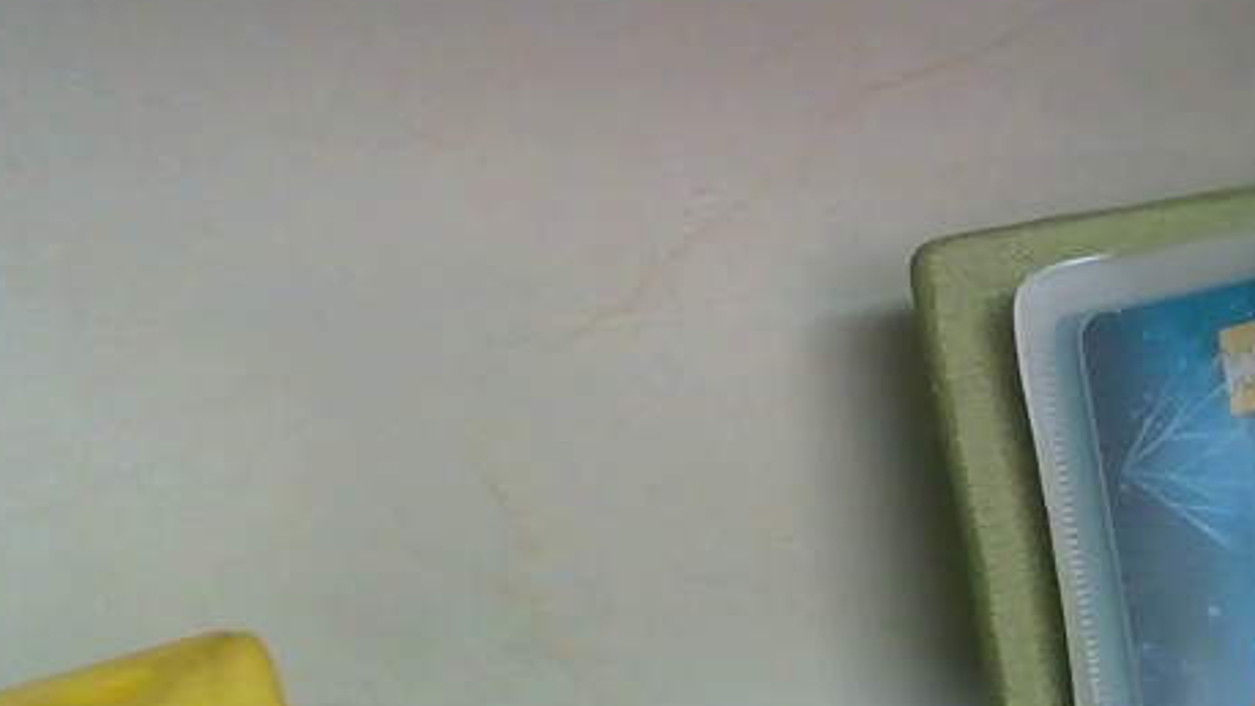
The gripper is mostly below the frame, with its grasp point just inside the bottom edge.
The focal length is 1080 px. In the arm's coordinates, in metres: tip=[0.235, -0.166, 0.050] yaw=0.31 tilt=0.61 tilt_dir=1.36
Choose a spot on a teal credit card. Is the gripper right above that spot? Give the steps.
Teal credit card: pixel (1237, 439)
Spot straight below the gripper: (670, 602)
Offset right in the image ≈ 0.066 m
Offset up in the image ≈ 0.018 m
Image right, in the arm's axes = (cos(yaw), sin(yaw)) = (cos(0.31), sin(0.31)) = (0.952, 0.305)
Image up, in the arm's axes = (-sin(yaw), cos(yaw)) = (-0.305, 0.952)
Move = offset right · image right + offset up · image up = 0.066 · (0.952, 0.305) + 0.018 · (-0.305, 0.952) = (0.057, 0.037) m
Goal = tip + move = (0.235, -0.166) + (0.057, 0.037) = (0.292, -0.129) m
Distance to move = √(0.057² + 0.037²) = 0.068 m
Lined up (within 0.02 m)? 0.068 ≥ 0.02, so no
